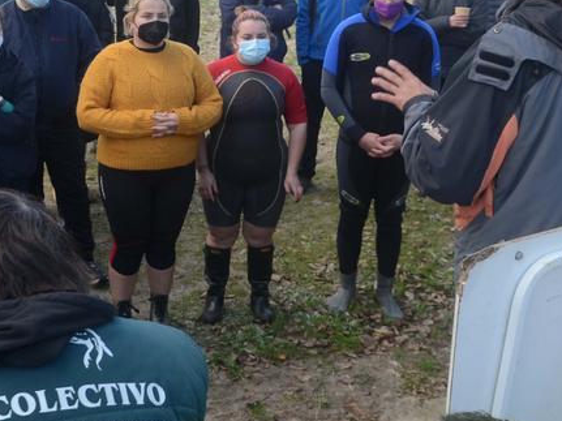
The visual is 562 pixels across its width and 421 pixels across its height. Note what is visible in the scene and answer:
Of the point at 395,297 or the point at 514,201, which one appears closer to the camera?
the point at 514,201

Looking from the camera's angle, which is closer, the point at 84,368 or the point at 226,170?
the point at 84,368

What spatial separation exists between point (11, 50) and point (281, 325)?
87.0 inches

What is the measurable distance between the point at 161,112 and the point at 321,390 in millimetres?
1595

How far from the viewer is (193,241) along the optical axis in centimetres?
682

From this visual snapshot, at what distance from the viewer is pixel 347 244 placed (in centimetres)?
588

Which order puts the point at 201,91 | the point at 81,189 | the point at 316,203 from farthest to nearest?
the point at 316,203 → the point at 81,189 → the point at 201,91

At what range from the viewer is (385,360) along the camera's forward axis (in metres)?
5.52

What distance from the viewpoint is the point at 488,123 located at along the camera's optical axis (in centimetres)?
321

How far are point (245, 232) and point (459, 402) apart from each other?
3.13 meters

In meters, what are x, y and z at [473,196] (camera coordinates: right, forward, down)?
(0.61, 3.36, -0.05)

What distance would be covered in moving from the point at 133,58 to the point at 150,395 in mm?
3298

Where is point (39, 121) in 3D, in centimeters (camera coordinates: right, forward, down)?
(-147, 600, -53)

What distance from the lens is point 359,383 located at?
5.28 m

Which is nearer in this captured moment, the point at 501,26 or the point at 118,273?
the point at 501,26

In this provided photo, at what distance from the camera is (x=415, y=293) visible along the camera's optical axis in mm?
6252

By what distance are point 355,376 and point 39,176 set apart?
7.07 ft

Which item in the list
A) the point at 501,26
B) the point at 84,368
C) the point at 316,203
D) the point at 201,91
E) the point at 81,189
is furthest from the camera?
the point at 316,203

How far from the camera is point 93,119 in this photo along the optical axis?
16.2 feet

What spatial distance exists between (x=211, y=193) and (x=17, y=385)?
3.65m

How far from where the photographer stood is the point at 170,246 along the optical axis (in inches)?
213

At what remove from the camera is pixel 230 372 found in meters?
5.29

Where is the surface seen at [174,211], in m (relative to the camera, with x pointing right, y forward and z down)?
(-0.56, 5.31, 0.01)
